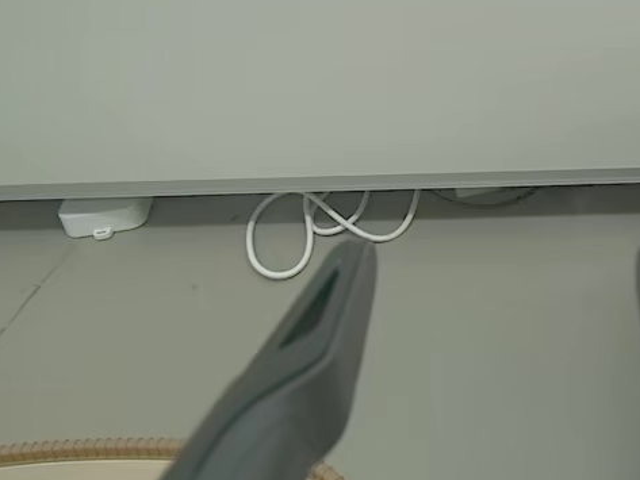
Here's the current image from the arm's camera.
> What's the distance from my viewpoint to the surface at (536, 473)?
51.2 cm
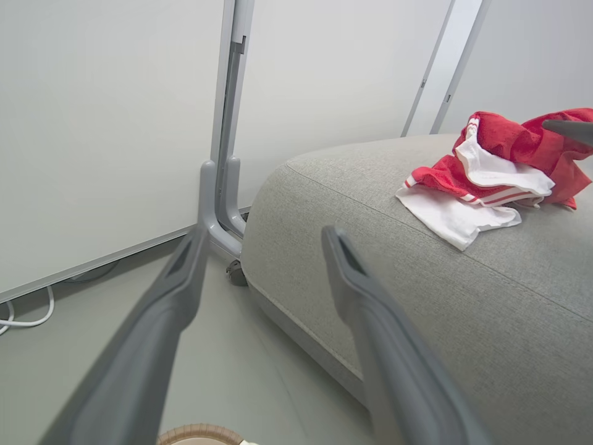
> What's the distance from my viewpoint to the surface at (425, 103)?
139.6 cm
